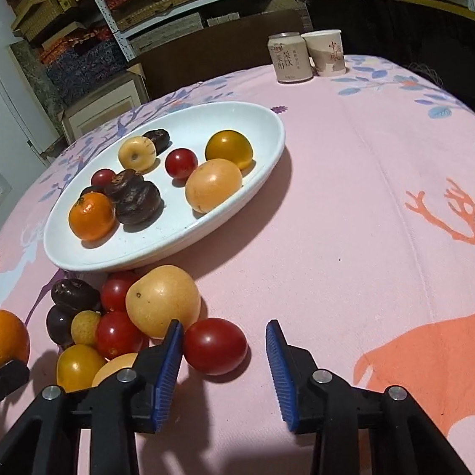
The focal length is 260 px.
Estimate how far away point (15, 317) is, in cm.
12.7
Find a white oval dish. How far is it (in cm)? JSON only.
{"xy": [257, 114], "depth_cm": 23.1}
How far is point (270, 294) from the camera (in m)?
0.143
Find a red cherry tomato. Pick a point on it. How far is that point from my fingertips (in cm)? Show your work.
Where the fingertips would meet: pixel (227, 333), depth ≈ 12.9 cm
Red cherry tomato: pixel (214, 345), depth ≈ 10.9 cm
Forward = object depth - fingertip depth = 10.9 - 12.9 = -2.0 cm
Right of the fingertips ≈ -0.6 cm
Down from the fingertips ≈ 0.0 cm
Distance = sqrt(forward^2 + right^2 + down^2) = sqrt((-2.0)^2 + (-0.6)^2 + 0.0^2) = 2.1 cm
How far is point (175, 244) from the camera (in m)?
0.145
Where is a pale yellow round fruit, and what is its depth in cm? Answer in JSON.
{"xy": [163, 301], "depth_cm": 12.2}
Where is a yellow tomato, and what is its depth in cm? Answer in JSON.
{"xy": [79, 366], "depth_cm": 11.6}
